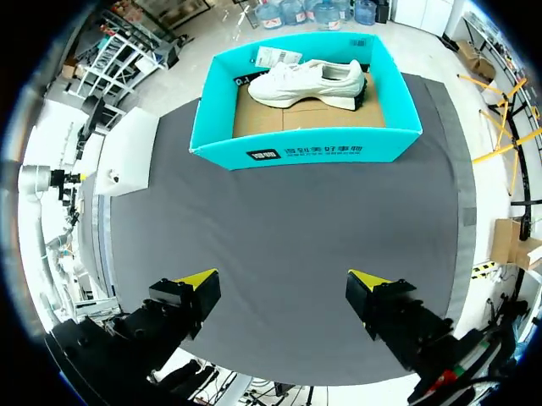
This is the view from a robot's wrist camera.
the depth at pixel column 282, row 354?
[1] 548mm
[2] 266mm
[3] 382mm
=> [3] 382mm
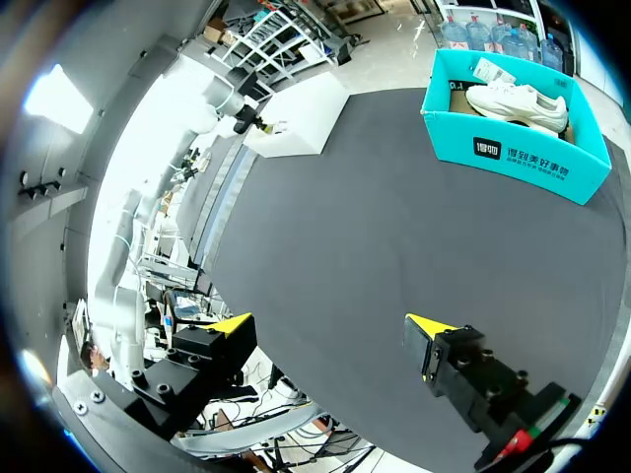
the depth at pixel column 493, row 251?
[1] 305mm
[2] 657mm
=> [1] 305mm
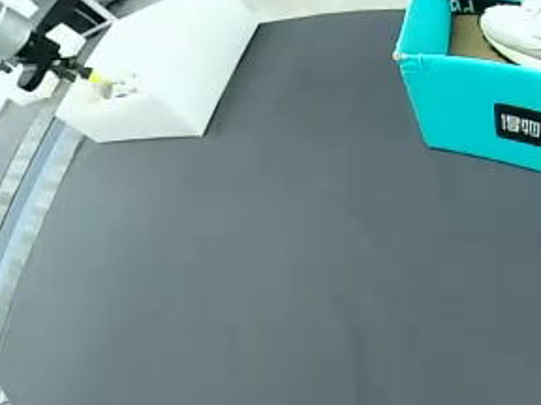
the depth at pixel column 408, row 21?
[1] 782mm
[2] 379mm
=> [2] 379mm
